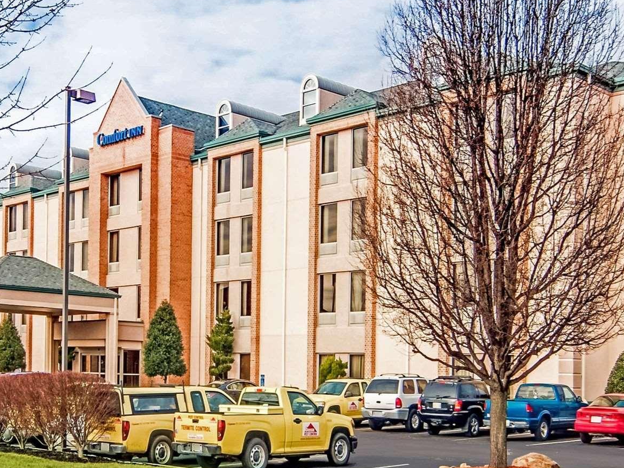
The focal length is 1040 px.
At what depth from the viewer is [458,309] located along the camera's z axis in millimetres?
17369

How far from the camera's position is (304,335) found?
44.3m

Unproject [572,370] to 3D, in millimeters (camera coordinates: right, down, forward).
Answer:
(8612, 4568, 35576)

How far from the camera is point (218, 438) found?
18663 mm

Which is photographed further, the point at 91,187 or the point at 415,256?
the point at 91,187

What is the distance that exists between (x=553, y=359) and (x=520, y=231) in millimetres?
19945

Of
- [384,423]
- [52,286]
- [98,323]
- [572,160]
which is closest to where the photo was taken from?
[572,160]

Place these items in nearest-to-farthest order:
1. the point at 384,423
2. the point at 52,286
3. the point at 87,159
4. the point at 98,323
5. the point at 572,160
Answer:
the point at 572,160 → the point at 384,423 → the point at 52,286 → the point at 98,323 → the point at 87,159

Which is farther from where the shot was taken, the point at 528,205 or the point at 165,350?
the point at 165,350

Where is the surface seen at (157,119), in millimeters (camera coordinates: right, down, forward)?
(-7595, -5647, 50666)

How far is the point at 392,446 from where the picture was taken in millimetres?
27269

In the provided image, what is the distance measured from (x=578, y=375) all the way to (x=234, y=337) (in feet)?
54.9

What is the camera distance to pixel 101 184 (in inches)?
2085

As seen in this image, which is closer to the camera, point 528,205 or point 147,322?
point 528,205

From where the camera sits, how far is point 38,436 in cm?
2067

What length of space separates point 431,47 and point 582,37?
2.40 meters

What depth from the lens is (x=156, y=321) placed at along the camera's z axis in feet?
156

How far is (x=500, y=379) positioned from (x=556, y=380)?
1908cm

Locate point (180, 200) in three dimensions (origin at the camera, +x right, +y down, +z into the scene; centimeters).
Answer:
(-640, -164, 5024)

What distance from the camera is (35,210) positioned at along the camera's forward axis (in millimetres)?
60728

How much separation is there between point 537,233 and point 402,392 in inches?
628

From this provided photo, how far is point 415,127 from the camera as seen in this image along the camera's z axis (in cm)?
1732

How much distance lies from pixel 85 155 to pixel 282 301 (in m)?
24.1
